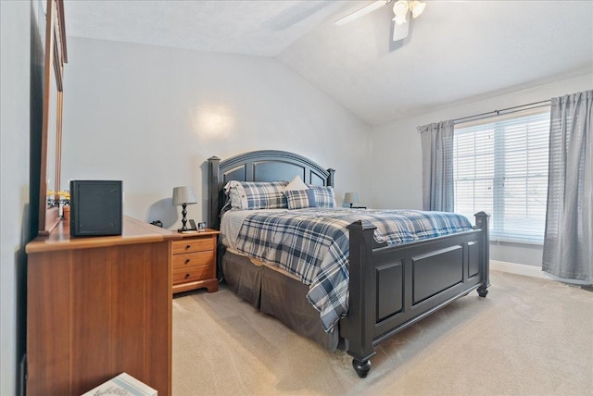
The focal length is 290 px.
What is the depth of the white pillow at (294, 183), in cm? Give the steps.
Edge pixels: (284, 188), (308, 188)
True size ≈ 31.7 cm
Size in pixels = 308 − 284 = 24 px
Distance from the camera = focal length × true size ÷ size in pixels = 290 × 31.7 ÷ 24 = 383.0 cm
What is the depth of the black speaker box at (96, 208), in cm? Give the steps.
Edge pixels: (96, 180), (96, 236)
True size ≈ 19.7 cm
Size in pixels = 236 − 180 = 56 px
Distance from the camera = focal length × true size ÷ size in pixels = 290 × 19.7 ÷ 56 = 102.0 cm
